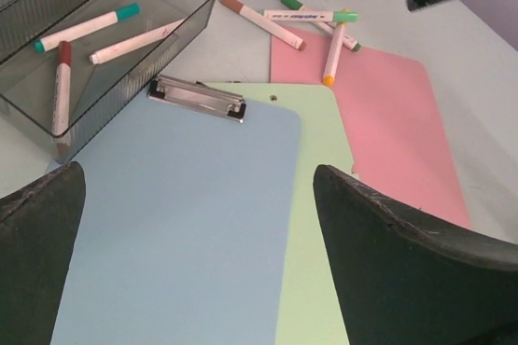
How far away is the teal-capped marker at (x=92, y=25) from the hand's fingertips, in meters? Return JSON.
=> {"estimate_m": 0.316}
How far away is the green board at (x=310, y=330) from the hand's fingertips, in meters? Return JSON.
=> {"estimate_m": 0.240}
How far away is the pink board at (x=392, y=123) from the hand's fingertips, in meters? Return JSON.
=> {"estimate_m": 0.385}
